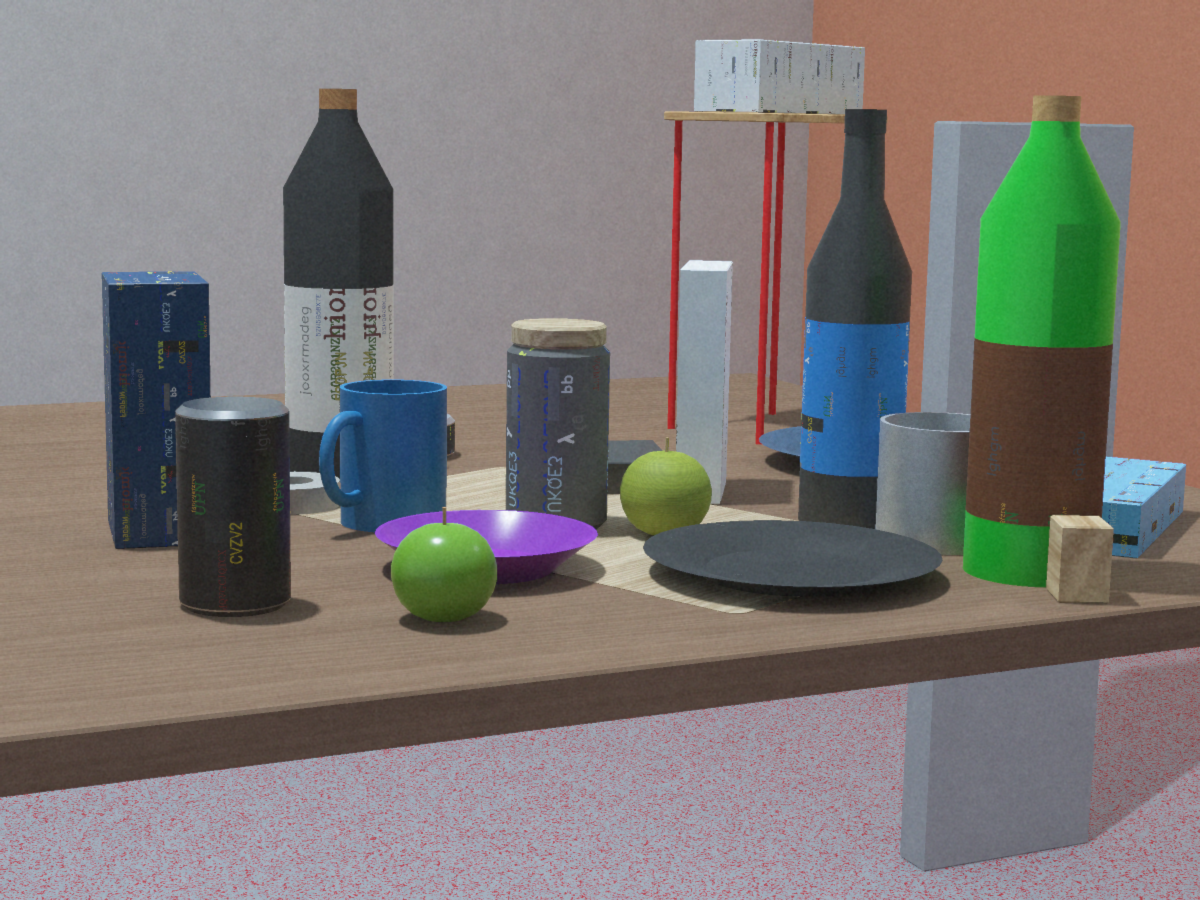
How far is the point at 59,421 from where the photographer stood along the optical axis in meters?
1.814

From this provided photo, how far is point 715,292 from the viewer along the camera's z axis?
1449mm

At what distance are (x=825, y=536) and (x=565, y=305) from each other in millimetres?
3847

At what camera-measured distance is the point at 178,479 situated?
112.4cm

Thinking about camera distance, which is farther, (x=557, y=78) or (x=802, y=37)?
(x=802, y=37)

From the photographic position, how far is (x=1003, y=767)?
3227 mm

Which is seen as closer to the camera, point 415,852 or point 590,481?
point 590,481

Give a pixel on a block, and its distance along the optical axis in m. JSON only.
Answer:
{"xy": [1079, 559], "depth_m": 1.188}

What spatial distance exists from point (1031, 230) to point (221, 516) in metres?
0.526

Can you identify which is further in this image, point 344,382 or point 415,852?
point 415,852

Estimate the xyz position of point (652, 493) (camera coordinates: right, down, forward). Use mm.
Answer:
(36, 30, 1330)

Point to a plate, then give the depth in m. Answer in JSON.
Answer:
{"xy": [792, 556], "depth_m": 1.287}

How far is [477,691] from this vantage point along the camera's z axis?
3.281 feet

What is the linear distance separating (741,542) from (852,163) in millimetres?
288

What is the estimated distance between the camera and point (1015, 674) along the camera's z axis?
10.517 feet

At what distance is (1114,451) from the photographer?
496.2 centimetres

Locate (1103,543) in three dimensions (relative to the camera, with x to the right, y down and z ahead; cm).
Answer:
(31.1, 5.8, 118.6)

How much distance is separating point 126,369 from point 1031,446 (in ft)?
1.945

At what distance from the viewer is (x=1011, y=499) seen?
1229mm
